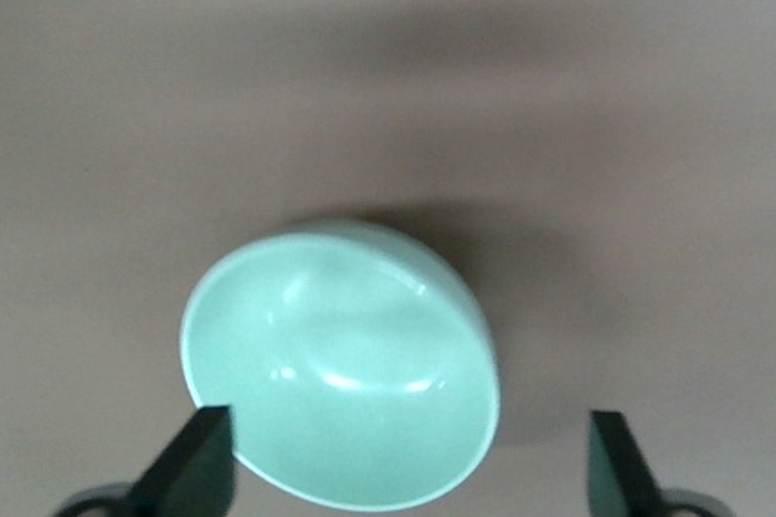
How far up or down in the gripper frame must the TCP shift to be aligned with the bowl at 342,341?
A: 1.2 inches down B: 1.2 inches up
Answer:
A
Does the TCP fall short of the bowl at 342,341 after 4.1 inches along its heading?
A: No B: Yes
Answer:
B
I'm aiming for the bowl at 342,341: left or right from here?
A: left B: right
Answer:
A
